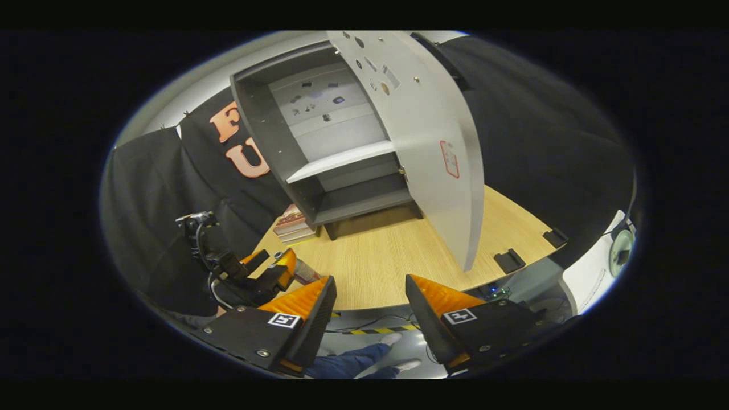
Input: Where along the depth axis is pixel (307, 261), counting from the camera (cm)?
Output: 62.8
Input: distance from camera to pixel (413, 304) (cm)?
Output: 12.1
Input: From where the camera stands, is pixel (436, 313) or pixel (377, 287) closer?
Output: pixel (436, 313)
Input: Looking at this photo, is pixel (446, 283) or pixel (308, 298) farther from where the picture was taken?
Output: pixel (446, 283)
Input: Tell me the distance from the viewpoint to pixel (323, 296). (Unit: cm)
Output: 11.2
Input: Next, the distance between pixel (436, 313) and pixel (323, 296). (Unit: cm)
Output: 7.9
